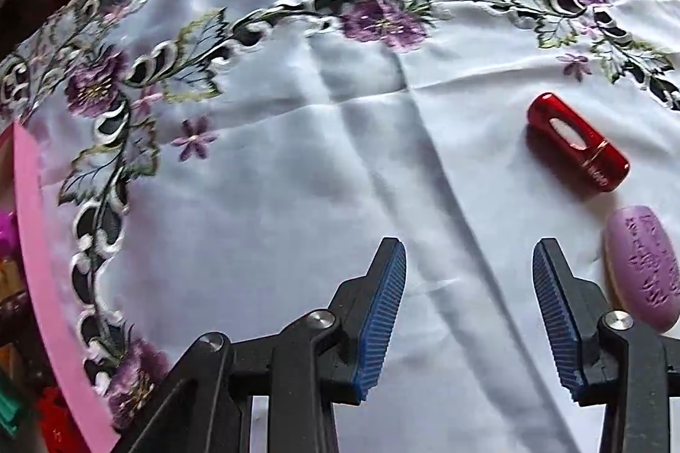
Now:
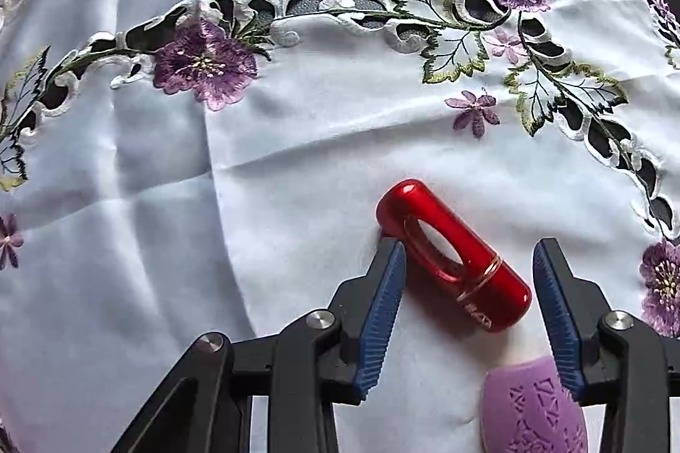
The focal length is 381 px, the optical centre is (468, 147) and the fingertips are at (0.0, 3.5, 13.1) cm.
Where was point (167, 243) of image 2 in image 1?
[374, 132]
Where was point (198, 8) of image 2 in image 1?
out of view
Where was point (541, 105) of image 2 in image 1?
[616, 66]
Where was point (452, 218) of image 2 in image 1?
[577, 116]
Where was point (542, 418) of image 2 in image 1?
[650, 239]
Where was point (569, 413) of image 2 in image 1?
[665, 239]
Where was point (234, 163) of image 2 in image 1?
[423, 84]
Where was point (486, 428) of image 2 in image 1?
[610, 252]
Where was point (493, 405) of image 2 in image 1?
[615, 233]
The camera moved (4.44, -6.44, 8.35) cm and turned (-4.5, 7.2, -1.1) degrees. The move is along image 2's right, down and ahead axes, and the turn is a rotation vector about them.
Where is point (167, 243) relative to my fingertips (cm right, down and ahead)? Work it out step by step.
In image 1: (374, 132)
Lens distortion: too large to triangulate
Estimated depth ≈ 11.4 cm
Right of the camera ≈ -12.1 cm
Down from the camera ≈ 3.9 cm
From the fingertips = (right, down, depth) − fingertips = (-12.1, 3.9, 11.4) − (0.0, 3.5, 13.1) = (-12.1, 0.4, -1.7) cm
Would the fingertips close on that exact spot? no
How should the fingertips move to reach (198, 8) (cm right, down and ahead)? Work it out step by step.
In image 1: out of view, so can't triangulate
Estimated depth ≈ 15.9 cm
Right of the camera ≈ -14.7 cm
Down from the camera ≈ -7.6 cm
From the fingertips = (right, down, depth) − fingertips = (-14.7, -7.6, 15.9) − (0.0, 3.5, 13.1) = (-14.7, -11.1, 2.8) cm
Would the fingertips close on that exact spot? no
